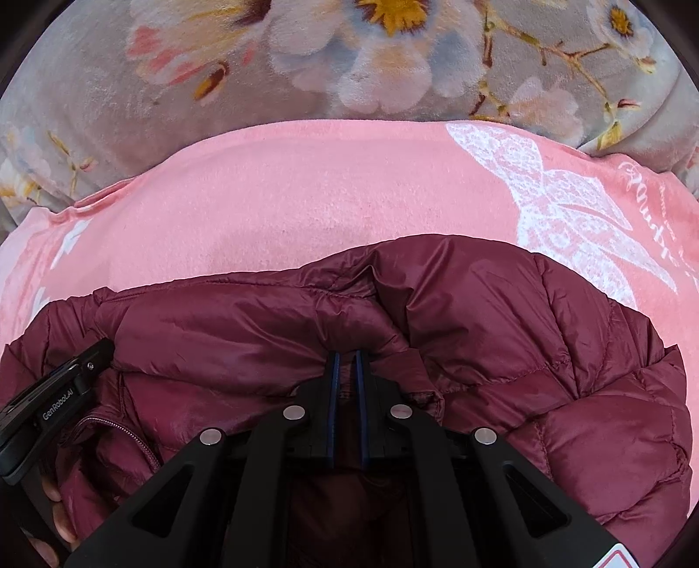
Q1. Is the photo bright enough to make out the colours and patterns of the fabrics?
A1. Yes, the lighting is bright enough to see the colours and patterns clearly.

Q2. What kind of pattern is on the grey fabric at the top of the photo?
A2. The grey fabric has a floral pattern with large pale flowers and thin stems.

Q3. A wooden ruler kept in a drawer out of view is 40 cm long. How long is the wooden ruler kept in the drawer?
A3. The wooden ruler is 40 cm long.

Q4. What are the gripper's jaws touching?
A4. The jaws are touching a shiny maroon quilted garment that looks like a puffer jacket.

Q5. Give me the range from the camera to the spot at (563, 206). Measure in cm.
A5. 11.8

